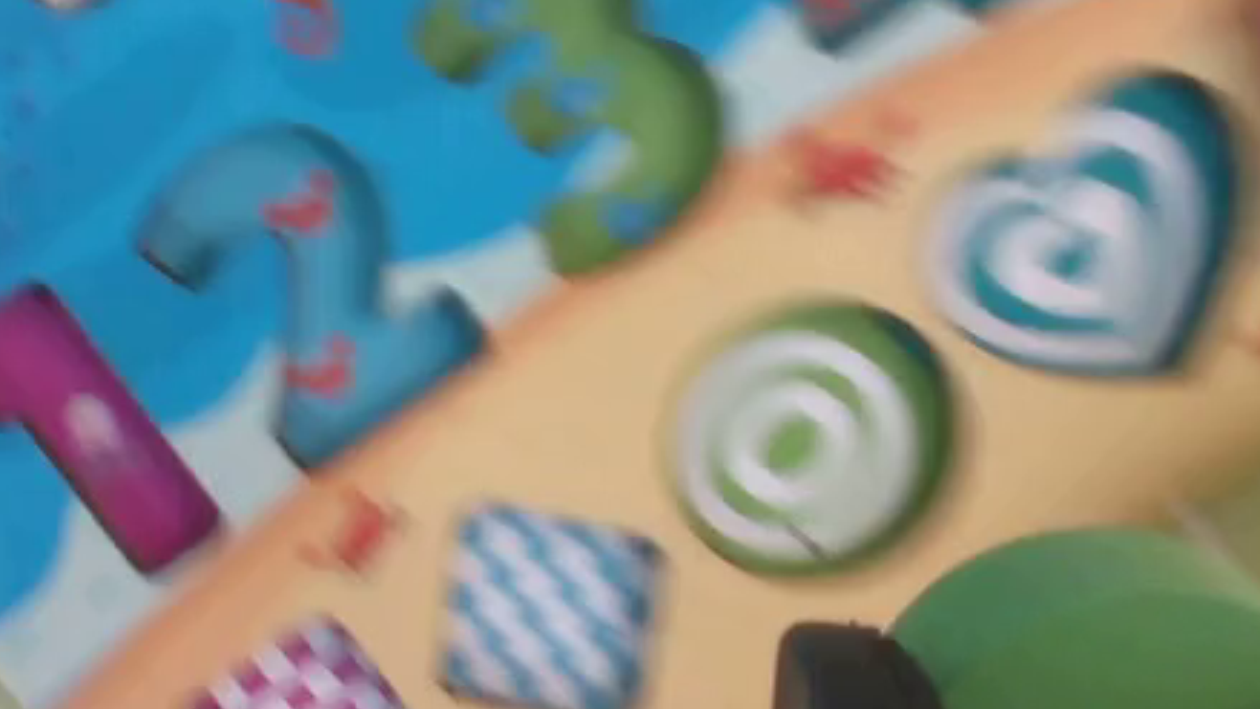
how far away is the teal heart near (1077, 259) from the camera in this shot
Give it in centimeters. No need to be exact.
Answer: 20 cm
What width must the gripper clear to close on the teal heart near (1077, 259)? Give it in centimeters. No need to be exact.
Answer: 3 cm
